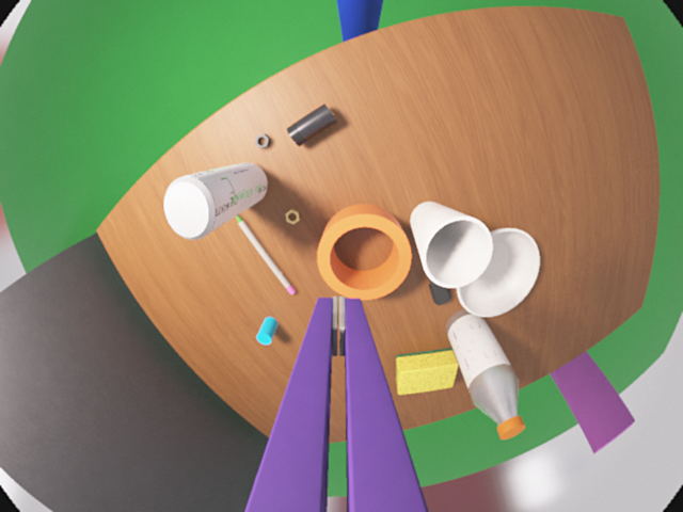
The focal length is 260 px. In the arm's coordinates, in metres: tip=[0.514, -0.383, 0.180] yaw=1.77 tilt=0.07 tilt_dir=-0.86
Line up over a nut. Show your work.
Nut: pixel (288, 216)
Where the gripper would land: (350, 202)
Error right in the image ≈ -0.075 m
Error up in the image ≈ -0.017 m
Image right, in the arm's axes = (cos(yaw), sin(yaw)) = (cos(1.77), sin(1.77)) = (-0.198, 0.980)
Image up, in the arm's axes = (-sin(yaw), cos(yaw)) = (-0.980, -0.198)
Move = error right · image right + error up · image up = -0.075 · (-0.198, 0.980) + (-0.017) · (-0.980, -0.198) = (0.032, -0.070) m
Target = tip + move = (0.514, -0.383) + (0.032, -0.070) = (0.546, -0.453) m
Length of the move = √(0.032² + (-0.070)²) = 0.077 m
Lined up already (within 0.02 m)? 0.077 ≥ 0.02, so no
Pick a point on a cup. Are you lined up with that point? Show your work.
Cup: pixel (450, 244)
Where the gripper would land: (350, 202)
Error right in the image ≈ 0.116 m
Error up in the image ≈ -0.035 m
Image right, in the arm's axes = (cos(yaw), sin(yaw)) = (cos(1.77), sin(1.77)) = (-0.198, 0.980)
Image up, in the arm's axes = (-sin(yaw), cos(yaw)) = (-0.980, -0.198)
Move = error right · image right + error up · image up = 0.116 · (-0.198, 0.980) + (-0.035) · (-0.980, -0.198) = (0.011, 0.121) m
Target = tip + move = (0.514, -0.383) + (0.011, 0.121) = (0.525, -0.262) m
Length of the move = √(0.011² + 0.121²) = 0.121 m
Lined up (within 0.02 m)? 0.121 ≥ 0.02, so no
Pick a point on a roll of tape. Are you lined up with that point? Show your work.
Roll of tape: pixel (369, 278)
Where the gripper would land: (350, 202)
Error right in the image ≈ 0.027 m
Error up in the image ≈ -0.090 m
Image right, in the arm's axes = (cos(yaw), sin(yaw)) = (cos(1.77), sin(1.77)) = (-0.198, 0.980)
Image up, in the arm's axes = (-sin(yaw), cos(yaw)) = (-0.980, -0.198)
Move = error right · image right + error up · image up = 0.027 · (-0.198, 0.980) + (-0.090) · (-0.980, -0.198) = (0.083, 0.044) m
Target = tip + move = (0.514, -0.383) + (0.083, 0.044) = (0.597, -0.339) m
Length of the move = √(0.083² + 0.044²) = 0.094 m
Lined up (within 0.02 m)? 0.094 ≥ 0.02, so no
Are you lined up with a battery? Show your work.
Battery: pixel (312, 125)
Where the gripper would land: (350, 202)
Error right in the image ≈ -0.041 m
Error up in the image ≈ 0.089 m
Image right, in the arm's axes = (cos(yaw), sin(yaw)) = (cos(1.77), sin(1.77)) = (-0.198, 0.980)
Image up, in the arm's axes = (-sin(yaw), cos(yaw)) = (-0.980, -0.198)
Move = error right · image right + error up · image up = -0.041 · (-0.198, 0.980) + 0.089 · (-0.980, -0.198) = (-0.079, -0.058) m
Target = tip + move = (0.514, -0.383) + (-0.079, -0.058) = (0.435, -0.441) m
Length of the move = √((-0.079)² + (-0.058)²) = 0.098 m
Lined up (within 0.02 m)? 0.098 ≥ 0.02, so no
